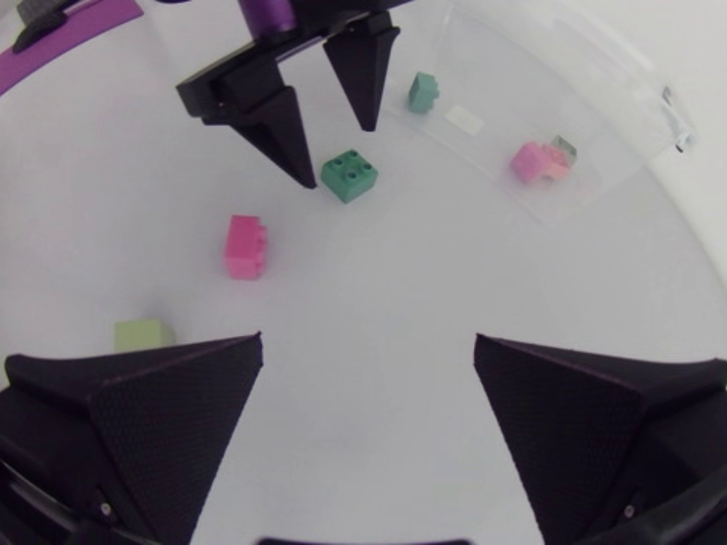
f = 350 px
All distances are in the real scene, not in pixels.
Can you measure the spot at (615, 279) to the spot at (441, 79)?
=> 28.1 cm
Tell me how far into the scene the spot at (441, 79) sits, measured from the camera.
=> 29.2 cm
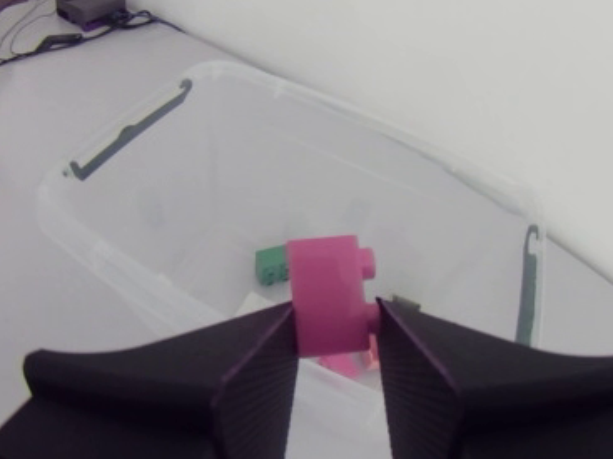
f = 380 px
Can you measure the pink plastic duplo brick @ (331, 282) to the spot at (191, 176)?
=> 25.1 cm
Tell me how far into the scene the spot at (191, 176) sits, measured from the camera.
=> 31.6 cm
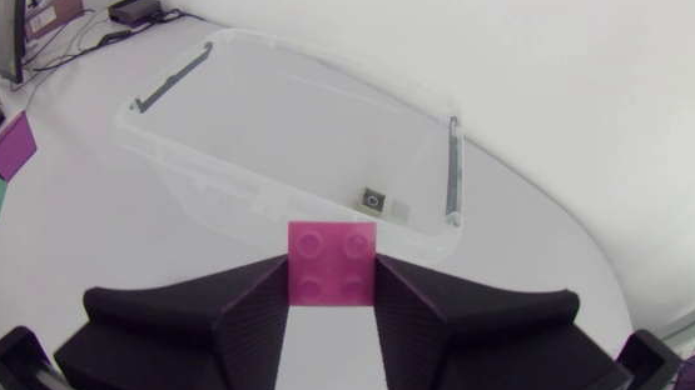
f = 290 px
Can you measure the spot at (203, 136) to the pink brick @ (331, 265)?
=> 29.7 cm
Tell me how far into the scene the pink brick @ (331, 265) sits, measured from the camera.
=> 9.6 cm
